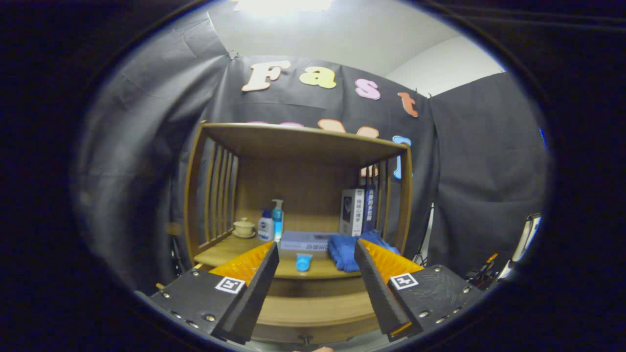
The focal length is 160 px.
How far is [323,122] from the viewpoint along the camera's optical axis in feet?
2.787

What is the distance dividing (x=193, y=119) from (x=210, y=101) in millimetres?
174

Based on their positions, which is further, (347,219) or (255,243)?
(347,219)

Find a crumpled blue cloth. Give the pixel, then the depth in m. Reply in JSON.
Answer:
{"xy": [345, 254], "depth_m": 0.350}

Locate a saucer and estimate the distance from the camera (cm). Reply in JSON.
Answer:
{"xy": [244, 235], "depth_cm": 51.5}

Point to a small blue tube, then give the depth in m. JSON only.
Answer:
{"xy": [303, 262], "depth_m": 0.342}

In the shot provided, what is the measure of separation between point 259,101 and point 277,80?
25.0 centimetres

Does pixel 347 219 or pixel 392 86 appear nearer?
pixel 347 219

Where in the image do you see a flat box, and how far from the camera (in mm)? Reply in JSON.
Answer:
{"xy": [305, 240], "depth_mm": 505}

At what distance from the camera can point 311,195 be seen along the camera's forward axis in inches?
26.35

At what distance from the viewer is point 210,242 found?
15.02 inches

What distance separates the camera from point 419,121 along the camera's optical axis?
1086mm

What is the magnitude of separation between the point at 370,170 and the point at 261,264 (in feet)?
2.038

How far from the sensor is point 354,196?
1.755 feet

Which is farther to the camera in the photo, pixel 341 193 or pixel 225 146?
pixel 341 193

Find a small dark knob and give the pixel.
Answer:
(305, 338)

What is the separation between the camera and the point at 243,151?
546mm

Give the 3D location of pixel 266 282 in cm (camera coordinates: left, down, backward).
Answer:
(3.6, 8.3, -9.0)

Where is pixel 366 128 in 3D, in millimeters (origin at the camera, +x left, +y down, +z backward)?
(-308, -384, -915)

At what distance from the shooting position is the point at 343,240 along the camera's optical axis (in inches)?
17.09

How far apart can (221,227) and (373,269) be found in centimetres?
56.3

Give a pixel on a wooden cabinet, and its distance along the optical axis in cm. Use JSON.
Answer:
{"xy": [298, 146], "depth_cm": 47.8}

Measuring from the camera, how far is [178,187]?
21.39 inches
